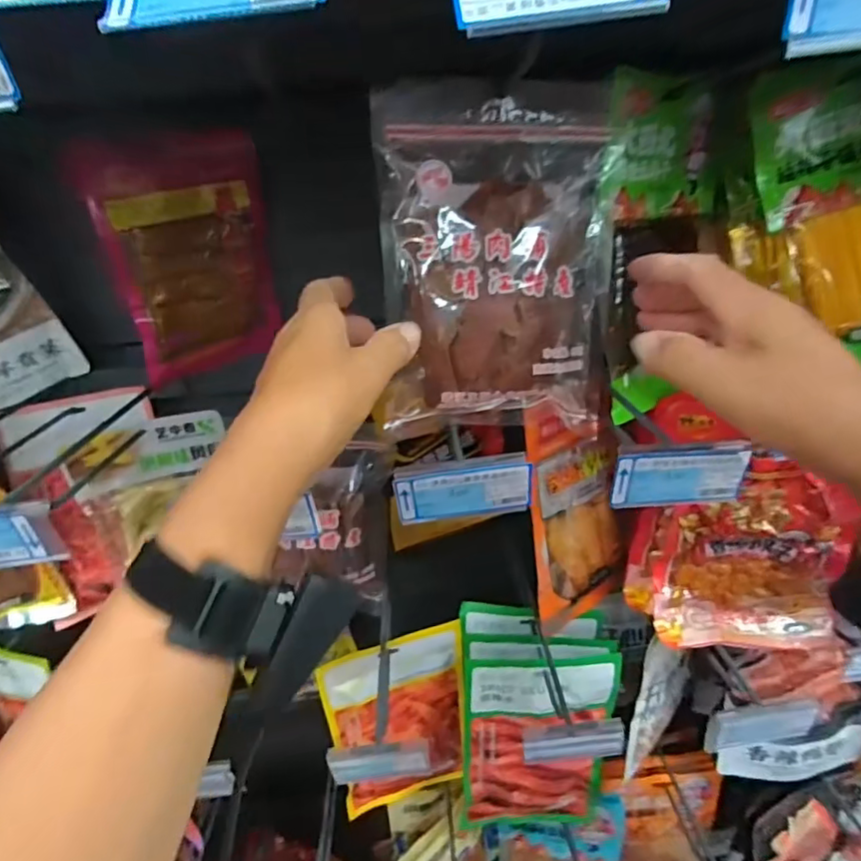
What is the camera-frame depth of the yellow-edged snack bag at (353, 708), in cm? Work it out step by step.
Edge pixels: (391, 640), (426, 787)
True span parallel to the image plane: about 17.5 cm
Span in the image = sqrt((426 - 391)^2 + (787 - 640)^2) = 151 px
Focal length: about 560 px
Distance from the camera = focal length * true span / span in the image = 560 * 17.5 / 151 = 64.9 cm
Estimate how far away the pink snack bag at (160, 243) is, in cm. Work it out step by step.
Edge pixels: (153, 135), (229, 362)
True span parallel to the image plane: about 23.6 cm
Span in the image = sqrt((229 - 153)^2 + (362 - 135)^2) = 239 px
Distance from the camera = focal length * true span / span in the image = 560 * 23.6 / 239 = 55.3 cm
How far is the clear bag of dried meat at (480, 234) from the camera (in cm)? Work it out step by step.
Edge pixels: (489, 80), (489, 415)
True span parallel to the image plane: about 24.3 cm
Span in the image = 415 - 80 = 335 px
Distance from the camera = focal length * true span / span in the image = 560 * 24.3 / 335 = 40.6 cm
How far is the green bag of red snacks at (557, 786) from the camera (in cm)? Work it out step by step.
Edge pixels: (553, 646), (553, 819)
True span parallel to the image plane: about 18.8 cm
Span in the image = 819 - 646 = 173 px
Distance from the camera = focal length * true span / span in the image = 560 * 18.8 / 173 = 60.9 cm
